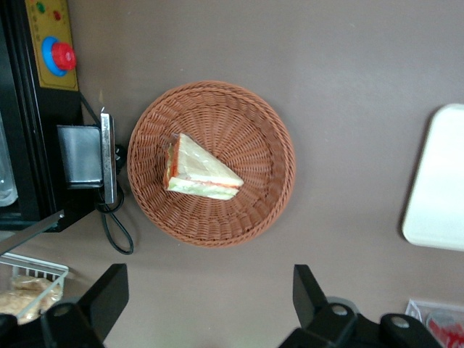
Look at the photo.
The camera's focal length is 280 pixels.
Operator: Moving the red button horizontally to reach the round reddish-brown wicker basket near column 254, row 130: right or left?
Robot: right
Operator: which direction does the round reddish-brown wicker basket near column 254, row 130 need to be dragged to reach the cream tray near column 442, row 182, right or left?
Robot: right
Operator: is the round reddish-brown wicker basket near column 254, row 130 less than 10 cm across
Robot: nope
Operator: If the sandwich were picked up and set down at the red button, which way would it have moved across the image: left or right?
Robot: left
